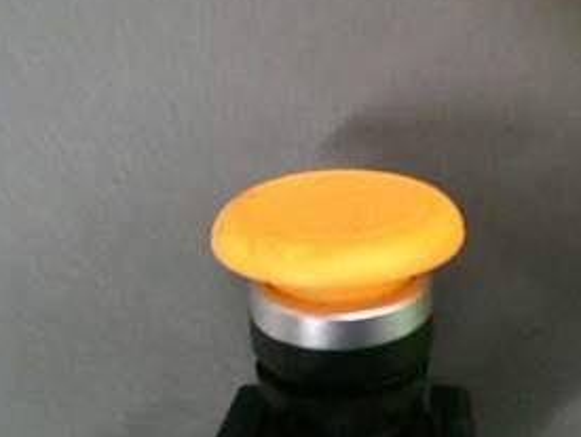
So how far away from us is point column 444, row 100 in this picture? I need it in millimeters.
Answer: 148 mm.
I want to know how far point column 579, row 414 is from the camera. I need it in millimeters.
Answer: 166 mm.
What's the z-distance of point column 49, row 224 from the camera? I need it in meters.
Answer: 0.166 m.
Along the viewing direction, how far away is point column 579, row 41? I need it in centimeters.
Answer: 14.1 cm.
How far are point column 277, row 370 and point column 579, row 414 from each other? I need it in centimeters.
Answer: 7.3 cm.
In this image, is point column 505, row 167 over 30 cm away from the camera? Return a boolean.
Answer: False
